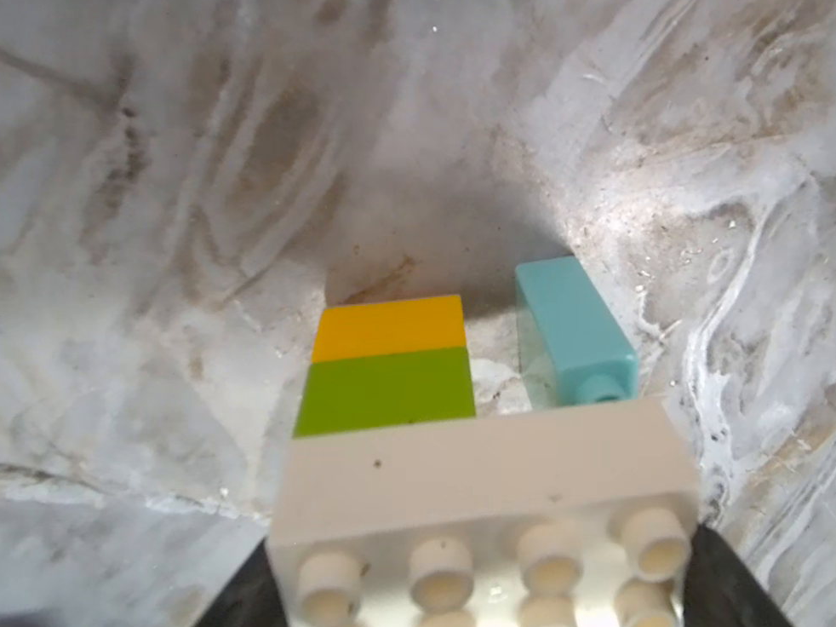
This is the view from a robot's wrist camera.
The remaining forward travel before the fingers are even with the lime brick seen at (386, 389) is 2 cm.
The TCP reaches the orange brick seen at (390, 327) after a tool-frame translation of 2 cm left, 2 cm up and 4 cm forward.
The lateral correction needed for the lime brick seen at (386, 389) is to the left.
